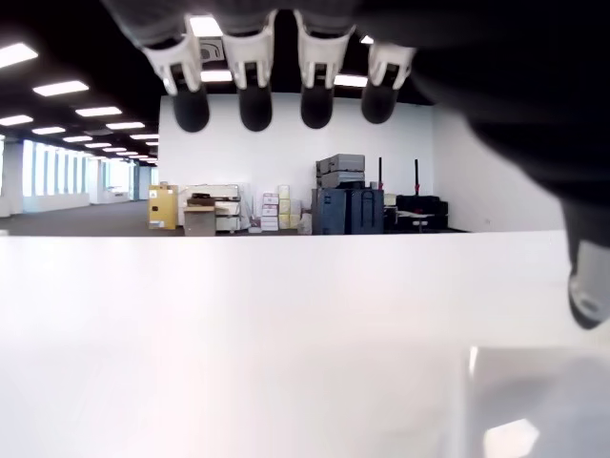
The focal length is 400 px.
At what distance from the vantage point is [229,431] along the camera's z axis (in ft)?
0.360

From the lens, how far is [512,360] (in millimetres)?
151

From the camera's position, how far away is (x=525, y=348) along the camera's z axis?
16.0 centimetres
